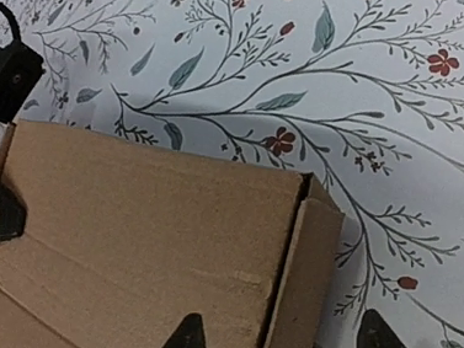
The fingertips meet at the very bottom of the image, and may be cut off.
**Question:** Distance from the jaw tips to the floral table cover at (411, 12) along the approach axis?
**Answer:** I'd say 14.1 cm.

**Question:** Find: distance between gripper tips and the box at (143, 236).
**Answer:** I'd put it at 7.5 cm.

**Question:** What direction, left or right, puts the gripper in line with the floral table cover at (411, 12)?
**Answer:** It's right for the floral table cover at (411, 12).

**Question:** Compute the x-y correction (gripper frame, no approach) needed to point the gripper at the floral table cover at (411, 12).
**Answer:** It's 6.9 cm to the right and 4.9 cm up.

